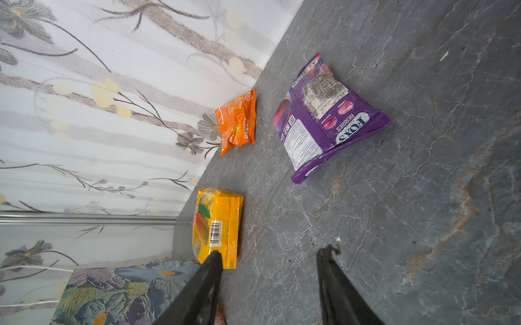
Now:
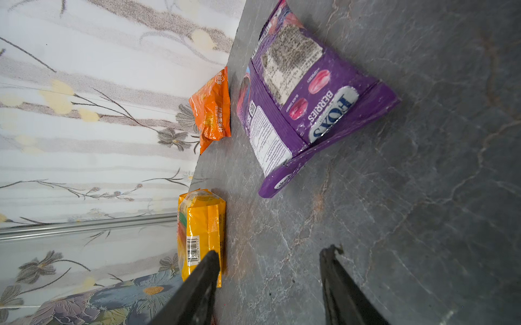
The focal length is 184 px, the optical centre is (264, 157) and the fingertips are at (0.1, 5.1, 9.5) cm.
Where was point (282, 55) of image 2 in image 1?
[319, 89]
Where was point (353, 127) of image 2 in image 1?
[365, 135]
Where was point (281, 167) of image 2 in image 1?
[313, 160]
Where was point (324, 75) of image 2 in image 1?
[349, 104]
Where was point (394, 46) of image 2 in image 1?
[389, 94]
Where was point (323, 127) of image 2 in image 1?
[346, 135]
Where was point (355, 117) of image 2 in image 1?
[366, 130]
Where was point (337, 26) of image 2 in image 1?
[355, 77]
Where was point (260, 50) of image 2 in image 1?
[300, 83]
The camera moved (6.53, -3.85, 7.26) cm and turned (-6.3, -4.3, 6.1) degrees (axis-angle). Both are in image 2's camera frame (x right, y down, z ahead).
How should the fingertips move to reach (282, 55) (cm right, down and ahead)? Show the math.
Same point in image 1: (319, 89)
Lens distortion: small
Without the rotation = (319, 89) rotated by (6.3, 4.3, -6.1) degrees = (328, 56)
Disparity in x = 328 - 282 = 46 px
Pixels from centre = 328 - 264 = 64 px
Depth = (focal length * move right - pixels from centre * move ahead) / disparity = (184 * 6.53 - 64 * 7.26) / 46 = (1201.52 - 464.64) / 46 = 736.88 / 46 = 16.0 cm
Right of the camera ~ 1.5 cm
Down from the camera ~ -8.3 cm
Offset = (right, down, depth) - fingertips = (1.5, -8.3, 16.0) - (0.1, 5.1, 9.5) = (1.4, -13.4, 6.5) cm
Would the fingertips close on that exact spot? no
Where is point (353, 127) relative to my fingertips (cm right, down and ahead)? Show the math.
Same point in image 1: (365, 135)
Lens distortion: small
Without the rotation = (365, 135) rotated by (6.3, 4.3, -6.1) degrees = (382, 100)
Disparity in x = 382 - 353 = 29 px
Pixels from centre = 382 - 264 = 118 px
Depth = (focal length * move right - pixels from centre * move ahead) / disparity = (184 * 6.53 - 118 * 7.26) / 29 = (1201.52 - 856.68) / 29 = 344.84 / 29 = 11.9 cm
Right of the camera = (x - centre x) * depth / focal length = (353 - 264) * 11.9 / 184 = 5.8 cm
Down from the camera = (y - centre y) * depth / focal length = (127 - 157) * 11.9 / 184 = -1.9 cm
Offset = (right, down, depth) - fingertips = (5.8, -1.9, 11.9) - (0.1, 5.1, 9.5) = (5.7, -7.0, 2.4) cm
Would the fingertips close on that exact spot? no
